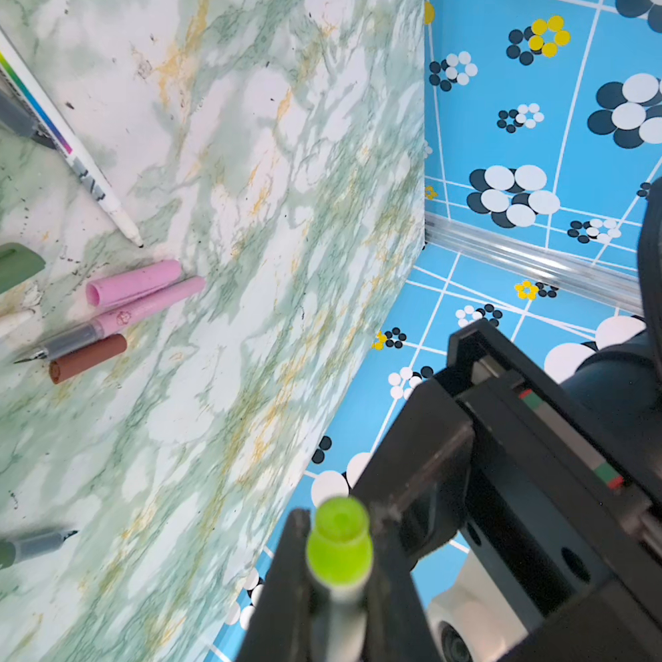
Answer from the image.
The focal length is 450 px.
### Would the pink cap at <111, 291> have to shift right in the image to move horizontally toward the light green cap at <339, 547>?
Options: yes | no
yes

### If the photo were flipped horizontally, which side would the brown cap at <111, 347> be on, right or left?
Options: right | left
right

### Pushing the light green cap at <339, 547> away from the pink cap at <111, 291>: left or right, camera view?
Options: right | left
right

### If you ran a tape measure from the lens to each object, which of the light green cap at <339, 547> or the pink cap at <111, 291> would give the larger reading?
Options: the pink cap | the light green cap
the pink cap

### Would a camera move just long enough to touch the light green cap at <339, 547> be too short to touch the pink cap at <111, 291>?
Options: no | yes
yes

